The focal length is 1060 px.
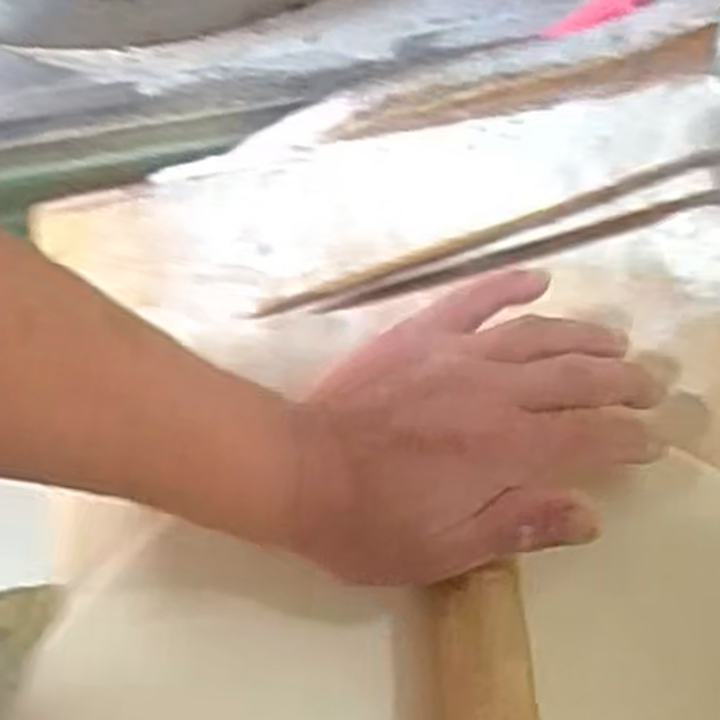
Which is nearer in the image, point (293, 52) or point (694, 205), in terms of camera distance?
point (694, 205)

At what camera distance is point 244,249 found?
506 mm

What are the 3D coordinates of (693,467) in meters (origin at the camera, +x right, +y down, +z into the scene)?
(0.141, 0.046, 0.441)

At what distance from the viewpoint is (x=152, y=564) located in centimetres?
43.8

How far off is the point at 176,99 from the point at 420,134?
0.129 m

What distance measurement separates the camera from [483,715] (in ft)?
1.227

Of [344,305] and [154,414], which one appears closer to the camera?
[154,414]

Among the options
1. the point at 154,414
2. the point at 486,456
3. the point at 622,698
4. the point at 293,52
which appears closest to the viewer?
the point at 154,414

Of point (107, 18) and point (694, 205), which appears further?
point (107, 18)

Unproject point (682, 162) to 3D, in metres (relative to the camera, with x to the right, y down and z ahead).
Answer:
(0.153, -0.094, 0.503)

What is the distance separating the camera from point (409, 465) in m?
0.381

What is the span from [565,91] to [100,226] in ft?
0.765

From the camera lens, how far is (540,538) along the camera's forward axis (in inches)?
14.83

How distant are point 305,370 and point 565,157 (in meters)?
0.164

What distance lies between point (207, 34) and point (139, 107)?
6.4 centimetres

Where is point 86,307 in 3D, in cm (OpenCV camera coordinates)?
(-8.7, -1.6, 34.2)

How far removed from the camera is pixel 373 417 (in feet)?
1.291

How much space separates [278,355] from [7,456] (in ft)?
0.549

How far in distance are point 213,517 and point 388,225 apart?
18.8cm

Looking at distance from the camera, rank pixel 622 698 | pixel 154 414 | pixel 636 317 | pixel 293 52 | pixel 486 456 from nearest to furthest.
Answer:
pixel 154 414 < pixel 486 456 < pixel 622 698 < pixel 636 317 < pixel 293 52

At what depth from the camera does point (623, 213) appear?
496 millimetres

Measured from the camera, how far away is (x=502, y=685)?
0.377 meters

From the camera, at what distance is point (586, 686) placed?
428 millimetres
